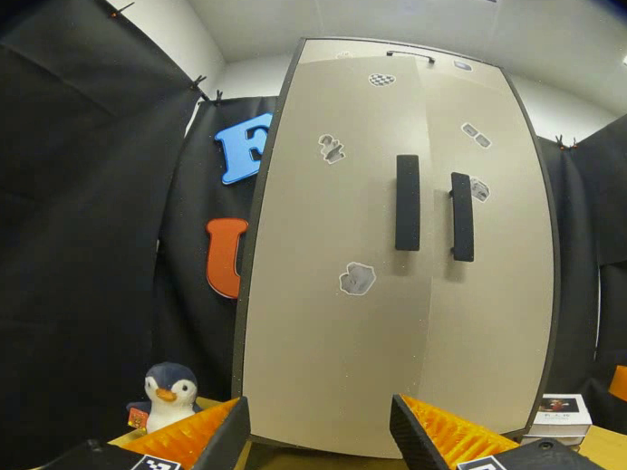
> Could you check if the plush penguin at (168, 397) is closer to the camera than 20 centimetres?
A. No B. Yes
A.
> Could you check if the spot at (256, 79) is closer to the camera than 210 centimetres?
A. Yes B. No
A.
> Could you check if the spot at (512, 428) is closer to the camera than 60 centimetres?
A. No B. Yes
B.
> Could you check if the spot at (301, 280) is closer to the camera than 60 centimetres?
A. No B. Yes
B.
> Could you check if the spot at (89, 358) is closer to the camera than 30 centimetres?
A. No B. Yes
A.
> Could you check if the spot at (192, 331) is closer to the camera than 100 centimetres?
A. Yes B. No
A.
